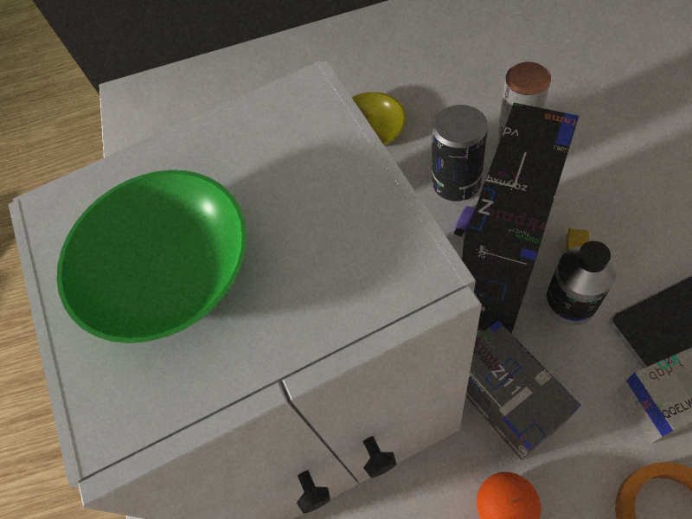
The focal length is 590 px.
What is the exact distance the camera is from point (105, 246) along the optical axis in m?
0.382

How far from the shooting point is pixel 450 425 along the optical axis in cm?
60.0

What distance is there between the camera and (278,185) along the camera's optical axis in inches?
15.81

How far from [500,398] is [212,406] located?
1.142ft

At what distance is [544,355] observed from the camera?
0.678 m

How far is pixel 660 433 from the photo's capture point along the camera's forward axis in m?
0.590

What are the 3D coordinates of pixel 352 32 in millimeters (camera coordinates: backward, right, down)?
(-970, 11, -375)

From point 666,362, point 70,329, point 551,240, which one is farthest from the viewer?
point 551,240

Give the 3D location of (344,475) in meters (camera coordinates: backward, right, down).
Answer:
(-0.565, -0.001, 0.208)

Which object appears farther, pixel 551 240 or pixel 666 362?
pixel 551 240

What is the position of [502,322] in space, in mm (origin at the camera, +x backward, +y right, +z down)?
(-656, 175, 70)

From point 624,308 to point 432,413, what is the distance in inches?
12.18

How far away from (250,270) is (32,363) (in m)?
1.707

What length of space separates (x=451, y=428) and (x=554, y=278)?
0.656ft

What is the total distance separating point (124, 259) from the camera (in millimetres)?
385

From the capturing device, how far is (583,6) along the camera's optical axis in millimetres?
928

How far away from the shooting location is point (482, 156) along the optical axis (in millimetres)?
723

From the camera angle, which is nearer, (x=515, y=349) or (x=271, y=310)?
(x=271, y=310)

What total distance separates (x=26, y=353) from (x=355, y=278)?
177.9 centimetres

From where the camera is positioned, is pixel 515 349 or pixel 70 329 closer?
pixel 70 329

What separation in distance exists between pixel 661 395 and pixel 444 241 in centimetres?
35.8

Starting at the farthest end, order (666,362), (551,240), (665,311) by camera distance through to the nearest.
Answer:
(551,240), (665,311), (666,362)

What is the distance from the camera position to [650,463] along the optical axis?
0.611 m
